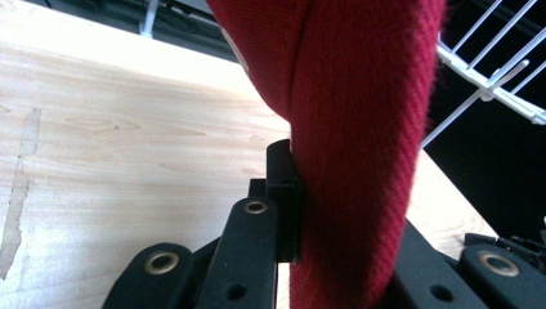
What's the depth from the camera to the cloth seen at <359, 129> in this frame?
5.7 cm.
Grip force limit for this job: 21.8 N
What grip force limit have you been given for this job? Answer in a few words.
21.8 N
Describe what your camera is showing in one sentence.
A black gripper is holding a piece of red ribbed fabric above a light wooden surface, with white wire bars at the upper right.
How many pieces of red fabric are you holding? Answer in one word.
One
